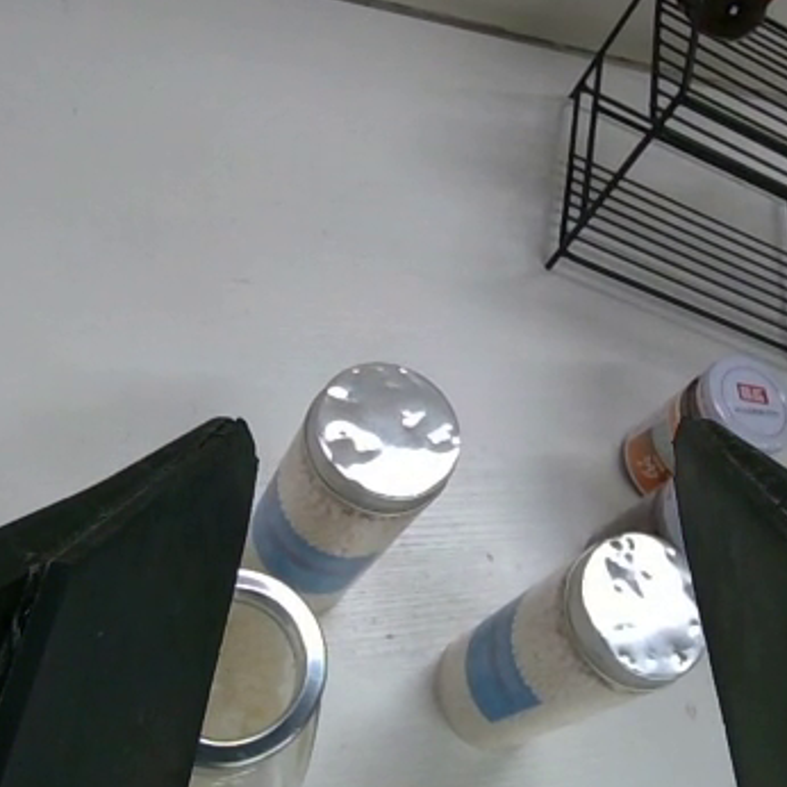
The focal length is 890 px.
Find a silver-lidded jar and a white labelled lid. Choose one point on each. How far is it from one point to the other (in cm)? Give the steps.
Silver-lidded jar: at (371, 456), depth ≈ 32.2 cm
White labelled lid: at (742, 394), depth ≈ 50.0 cm
Offset in the image plane ≈ 18.3 cm
Depth offset = 50.0 - 32.2 = 17.8 cm
Straight-line distance = √(offset in the image plane² + depth offset²) = √(18.3² + 17.8²) = 25.5 cm
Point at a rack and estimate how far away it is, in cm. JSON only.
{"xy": [669, 246], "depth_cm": 69.5}
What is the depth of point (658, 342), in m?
0.634
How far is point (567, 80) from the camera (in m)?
0.759
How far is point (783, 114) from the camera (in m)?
0.880
